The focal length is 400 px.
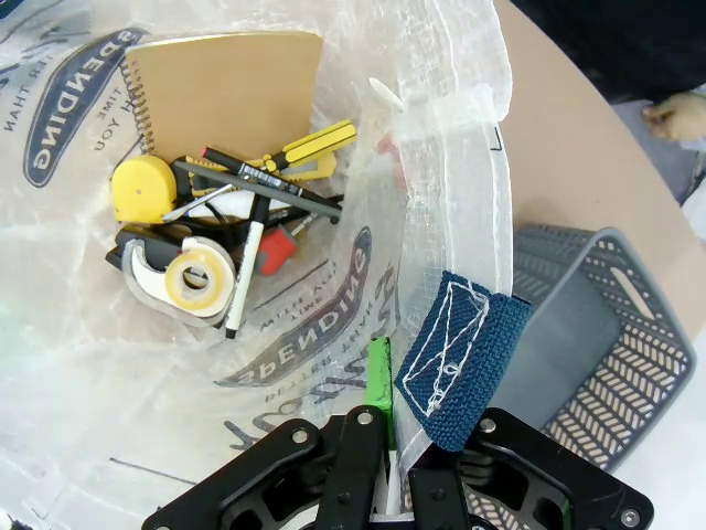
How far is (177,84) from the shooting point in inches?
9.46

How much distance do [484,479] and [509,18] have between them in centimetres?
40.7

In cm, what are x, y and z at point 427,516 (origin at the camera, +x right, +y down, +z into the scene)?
(1.5, 5.0, 7.0)

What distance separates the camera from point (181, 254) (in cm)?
28.7

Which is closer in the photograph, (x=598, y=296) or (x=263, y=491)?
(x=263, y=491)

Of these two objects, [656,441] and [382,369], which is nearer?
[382,369]

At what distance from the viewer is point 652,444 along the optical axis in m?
0.48

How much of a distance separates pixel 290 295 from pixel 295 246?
0.04 m

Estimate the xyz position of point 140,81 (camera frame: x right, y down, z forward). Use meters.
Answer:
(-0.150, -0.135, 0.230)

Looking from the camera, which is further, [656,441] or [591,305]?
[656,441]

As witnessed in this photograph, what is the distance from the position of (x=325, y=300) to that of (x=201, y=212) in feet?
0.44

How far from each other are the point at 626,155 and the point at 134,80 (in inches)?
19.21

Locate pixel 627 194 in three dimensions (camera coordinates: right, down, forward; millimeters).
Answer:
(316, -90, 380)

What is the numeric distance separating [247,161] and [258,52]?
0.304 feet

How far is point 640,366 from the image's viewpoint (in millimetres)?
365

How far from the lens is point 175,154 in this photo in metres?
0.29

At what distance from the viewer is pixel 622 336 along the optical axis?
0.42 meters

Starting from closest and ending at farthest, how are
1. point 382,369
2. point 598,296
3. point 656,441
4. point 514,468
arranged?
point 514,468, point 382,369, point 598,296, point 656,441

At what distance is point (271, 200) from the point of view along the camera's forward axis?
0.998 feet

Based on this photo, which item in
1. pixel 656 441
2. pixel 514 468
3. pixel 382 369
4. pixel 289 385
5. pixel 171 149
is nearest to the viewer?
pixel 514 468

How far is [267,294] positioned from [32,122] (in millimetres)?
223

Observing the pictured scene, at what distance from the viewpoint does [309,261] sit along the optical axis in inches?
12.63

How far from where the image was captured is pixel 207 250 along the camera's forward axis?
0.947ft
